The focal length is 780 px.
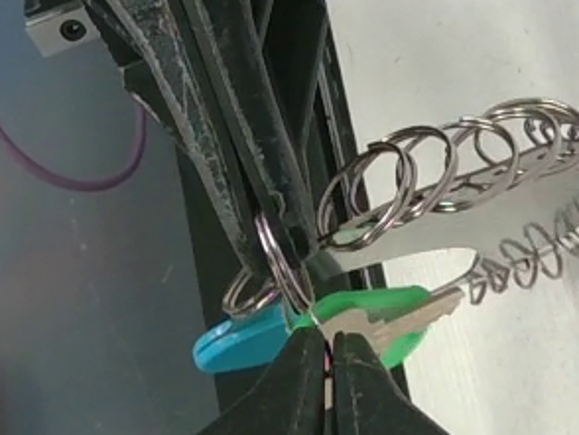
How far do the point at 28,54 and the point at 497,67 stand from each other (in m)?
0.50

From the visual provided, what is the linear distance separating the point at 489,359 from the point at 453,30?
0.613 feet

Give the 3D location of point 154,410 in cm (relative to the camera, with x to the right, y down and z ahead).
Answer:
(-10.2, 14.7, 59.4)

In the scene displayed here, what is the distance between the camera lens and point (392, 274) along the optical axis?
0.45m

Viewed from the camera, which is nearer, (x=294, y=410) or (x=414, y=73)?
(x=294, y=410)

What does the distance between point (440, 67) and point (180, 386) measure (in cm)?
29.9

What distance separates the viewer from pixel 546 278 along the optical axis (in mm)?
391

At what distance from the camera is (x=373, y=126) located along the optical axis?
0.48 m

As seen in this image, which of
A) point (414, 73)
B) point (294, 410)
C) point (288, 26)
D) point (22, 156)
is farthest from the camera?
point (22, 156)

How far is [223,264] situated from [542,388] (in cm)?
24.8

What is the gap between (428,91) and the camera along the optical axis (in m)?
0.45

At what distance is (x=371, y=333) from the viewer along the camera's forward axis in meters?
0.15

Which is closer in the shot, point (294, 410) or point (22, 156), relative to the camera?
point (294, 410)

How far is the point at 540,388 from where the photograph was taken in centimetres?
38.7

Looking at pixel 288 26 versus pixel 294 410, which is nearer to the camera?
pixel 294 410

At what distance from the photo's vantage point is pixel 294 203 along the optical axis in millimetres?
130

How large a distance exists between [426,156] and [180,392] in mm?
263

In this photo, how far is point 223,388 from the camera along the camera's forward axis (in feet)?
1.78

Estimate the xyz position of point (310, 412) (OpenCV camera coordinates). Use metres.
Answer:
(0.003, 0.027, 0.107)

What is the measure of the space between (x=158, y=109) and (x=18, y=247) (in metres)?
0.62

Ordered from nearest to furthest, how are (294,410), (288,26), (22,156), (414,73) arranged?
(294,410)
(288,26)
(414,73)
(22,156)

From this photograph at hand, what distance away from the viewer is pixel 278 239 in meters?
0.13

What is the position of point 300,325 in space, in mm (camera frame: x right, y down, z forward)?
(2, 20, 142)
